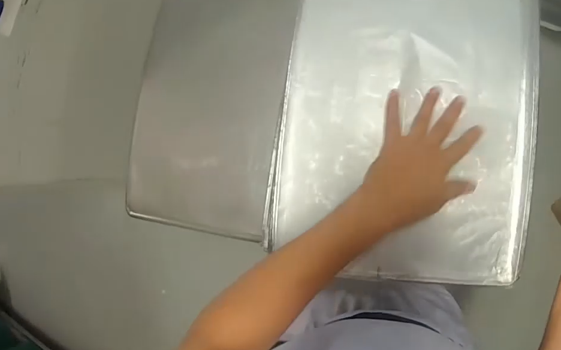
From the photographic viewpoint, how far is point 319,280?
369 mm

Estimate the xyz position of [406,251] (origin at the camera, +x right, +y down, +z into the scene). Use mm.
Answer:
(160, 99, 448)

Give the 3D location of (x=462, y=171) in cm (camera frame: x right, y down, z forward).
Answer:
(22.5, -0.6, 42.0)

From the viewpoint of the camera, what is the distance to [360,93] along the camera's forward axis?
456mm

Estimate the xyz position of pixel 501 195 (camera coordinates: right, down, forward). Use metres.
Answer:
(0.277, 0.025, 0.407)

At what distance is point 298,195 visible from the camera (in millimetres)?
469

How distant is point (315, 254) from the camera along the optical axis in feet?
1.191

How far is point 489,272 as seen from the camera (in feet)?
1.343

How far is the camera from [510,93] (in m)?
0.404

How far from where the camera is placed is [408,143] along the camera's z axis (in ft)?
1.349

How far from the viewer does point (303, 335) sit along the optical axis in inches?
15.98

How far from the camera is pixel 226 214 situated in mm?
681
